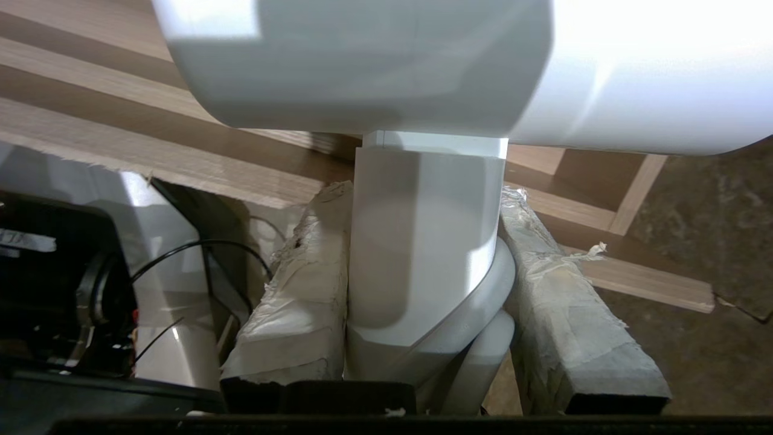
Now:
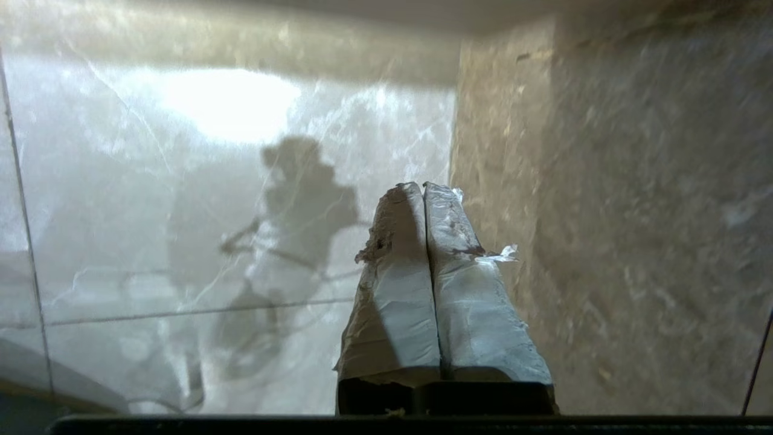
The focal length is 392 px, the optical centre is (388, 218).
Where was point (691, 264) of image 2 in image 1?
out of view
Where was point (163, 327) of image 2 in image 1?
hidden
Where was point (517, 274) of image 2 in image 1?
hidden
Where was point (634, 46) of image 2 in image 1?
out of view
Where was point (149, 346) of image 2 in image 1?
hidden
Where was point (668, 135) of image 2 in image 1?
out of view
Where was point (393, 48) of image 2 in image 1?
out of view
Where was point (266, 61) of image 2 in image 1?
out of view
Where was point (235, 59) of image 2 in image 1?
out of view
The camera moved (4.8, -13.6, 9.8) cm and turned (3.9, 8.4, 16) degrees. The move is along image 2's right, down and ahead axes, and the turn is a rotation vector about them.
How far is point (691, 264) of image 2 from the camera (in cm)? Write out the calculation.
In image 1: out of view, so can't triangulate
Estimated depth ≈ 27.5 cm
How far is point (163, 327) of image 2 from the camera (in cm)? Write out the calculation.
In image 1: hidden, so can't triangulate
Estimated depth ≈ 54.8 cm
